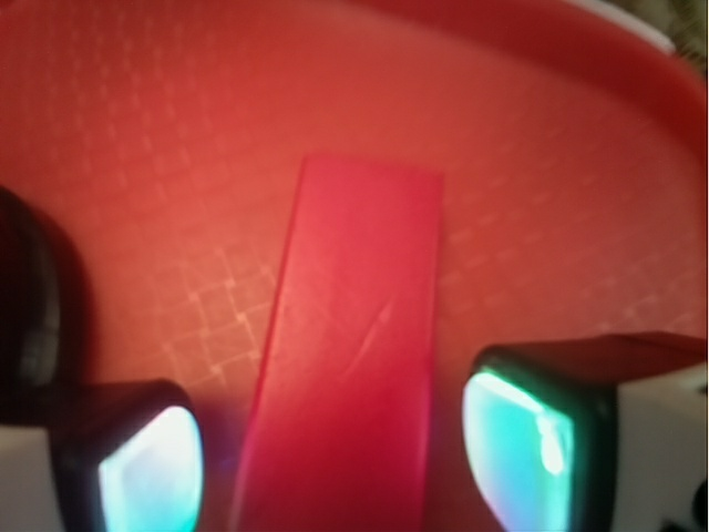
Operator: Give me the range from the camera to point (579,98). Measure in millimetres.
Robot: 106 millimetres
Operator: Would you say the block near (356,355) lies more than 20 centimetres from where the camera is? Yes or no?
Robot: no
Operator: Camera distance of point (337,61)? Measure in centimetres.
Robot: 10.8 centimetres
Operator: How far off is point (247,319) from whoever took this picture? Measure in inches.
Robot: 3.4 inches
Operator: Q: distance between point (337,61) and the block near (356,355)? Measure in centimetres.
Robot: 8.8 centimetres
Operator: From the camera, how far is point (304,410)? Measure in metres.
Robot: 0.070 metres
